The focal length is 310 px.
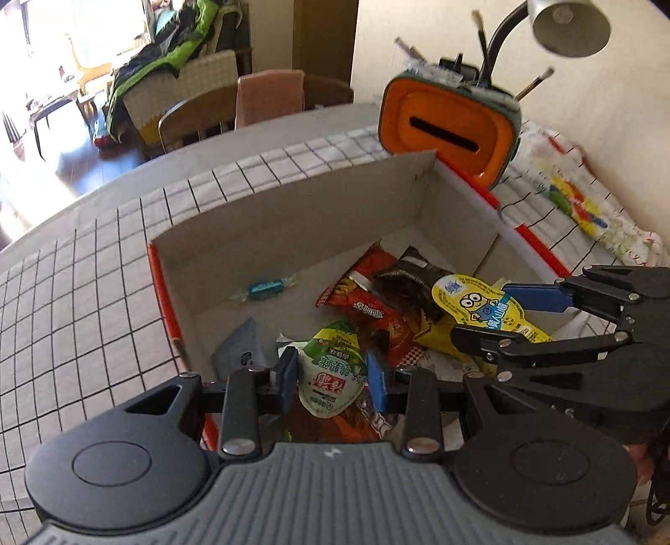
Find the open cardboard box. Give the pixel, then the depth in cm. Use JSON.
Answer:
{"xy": [289, 206], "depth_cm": 25.7}

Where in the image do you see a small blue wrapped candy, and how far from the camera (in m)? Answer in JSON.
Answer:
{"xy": [263, 287], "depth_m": 0.294}

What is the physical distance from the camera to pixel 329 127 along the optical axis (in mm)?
518

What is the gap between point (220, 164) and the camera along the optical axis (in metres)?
0.44

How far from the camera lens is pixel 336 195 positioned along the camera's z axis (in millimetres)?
276

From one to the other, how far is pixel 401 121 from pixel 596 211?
0.41m

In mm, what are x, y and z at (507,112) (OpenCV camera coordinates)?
(217, -208, 304)

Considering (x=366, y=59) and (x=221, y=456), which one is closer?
(x=221, y=456)

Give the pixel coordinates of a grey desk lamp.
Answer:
(569,25)

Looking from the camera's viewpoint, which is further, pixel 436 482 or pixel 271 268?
pixel 271 268

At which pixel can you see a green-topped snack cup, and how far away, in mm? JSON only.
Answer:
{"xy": [330, 377], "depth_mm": 145}

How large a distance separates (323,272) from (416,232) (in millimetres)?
127

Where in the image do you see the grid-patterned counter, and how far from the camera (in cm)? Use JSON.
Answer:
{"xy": [84, 293], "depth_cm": 29.2}

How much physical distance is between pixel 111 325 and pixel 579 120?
939mm

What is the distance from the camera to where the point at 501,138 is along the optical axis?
327 millimetres

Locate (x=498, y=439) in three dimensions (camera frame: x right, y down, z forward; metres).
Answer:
(0.037, 0.035, 0.056)

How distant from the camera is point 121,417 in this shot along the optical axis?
61 millimetres

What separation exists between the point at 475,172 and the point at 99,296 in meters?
0.51

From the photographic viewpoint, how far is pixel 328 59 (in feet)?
6.45

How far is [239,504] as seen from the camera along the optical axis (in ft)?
0.15

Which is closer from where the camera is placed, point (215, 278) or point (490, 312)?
point (490, 312)

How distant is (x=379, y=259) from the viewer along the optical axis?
0.29 meters
